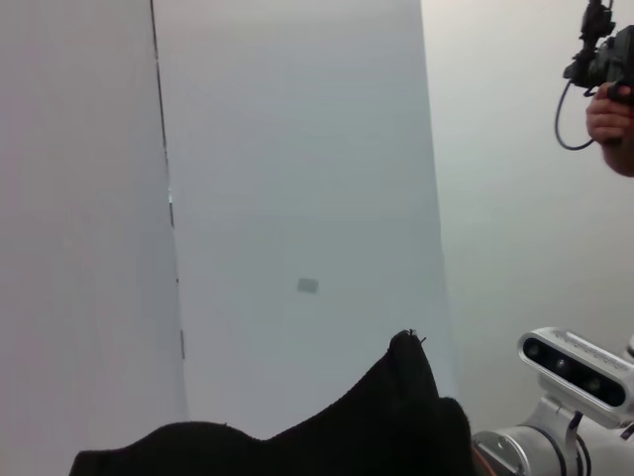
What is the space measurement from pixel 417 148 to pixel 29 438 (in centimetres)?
59.9

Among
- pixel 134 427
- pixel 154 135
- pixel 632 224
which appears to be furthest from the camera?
pixel 632 224

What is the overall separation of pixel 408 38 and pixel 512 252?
1.705 meters

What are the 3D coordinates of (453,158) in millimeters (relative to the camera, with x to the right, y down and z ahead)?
(566, -329, 2401)

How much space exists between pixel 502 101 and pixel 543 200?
414mm

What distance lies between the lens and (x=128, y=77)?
83.2cm

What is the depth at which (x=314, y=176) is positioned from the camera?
2.883ft

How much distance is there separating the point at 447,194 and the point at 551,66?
600 mm

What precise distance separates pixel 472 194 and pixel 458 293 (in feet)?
1.322

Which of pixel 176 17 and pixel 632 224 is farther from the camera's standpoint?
pixel 632 224

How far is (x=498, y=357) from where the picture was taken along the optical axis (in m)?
2.479

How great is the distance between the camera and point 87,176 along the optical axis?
2.376 feet

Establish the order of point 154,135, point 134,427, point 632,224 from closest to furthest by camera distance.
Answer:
point 134,427, point 154,135, point 632,224

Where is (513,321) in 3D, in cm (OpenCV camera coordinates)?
(81.7, 32.5, 244.2)

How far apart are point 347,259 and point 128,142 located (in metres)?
0.343

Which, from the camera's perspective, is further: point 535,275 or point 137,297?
point 535,275

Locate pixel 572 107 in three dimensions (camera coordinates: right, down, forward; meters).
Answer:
(0.994, -0.508, 2.317)

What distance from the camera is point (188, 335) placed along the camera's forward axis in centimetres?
90.7

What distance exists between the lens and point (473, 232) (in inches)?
95.42

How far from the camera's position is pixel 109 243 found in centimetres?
75.6

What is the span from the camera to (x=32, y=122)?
639mm

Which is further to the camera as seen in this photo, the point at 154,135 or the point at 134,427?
the point at 154,135

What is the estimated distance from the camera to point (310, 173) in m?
0.879
